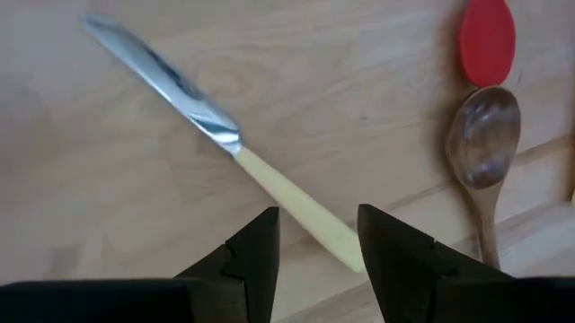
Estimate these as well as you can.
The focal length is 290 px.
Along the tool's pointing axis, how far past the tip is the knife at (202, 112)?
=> It's 0.071 m.
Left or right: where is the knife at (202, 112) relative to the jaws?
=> Pretty sure it's left.
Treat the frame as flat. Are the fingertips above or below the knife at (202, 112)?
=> The fingertips appear below the knife at (202, 112) in the frame.
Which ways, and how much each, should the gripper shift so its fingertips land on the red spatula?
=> Head 0.120 m to the right, 0.076 m up and 0.113 m forward.
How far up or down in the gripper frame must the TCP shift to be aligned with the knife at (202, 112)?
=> Go 0.026 m up.
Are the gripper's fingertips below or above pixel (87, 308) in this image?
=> The gripper's fingertips appear above pixel (87, 308) in the image.
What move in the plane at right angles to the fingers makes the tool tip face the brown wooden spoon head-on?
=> 0.116 m to the right and 0.004 m up, roughly.
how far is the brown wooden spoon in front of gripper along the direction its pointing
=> 0.088 m ahead.
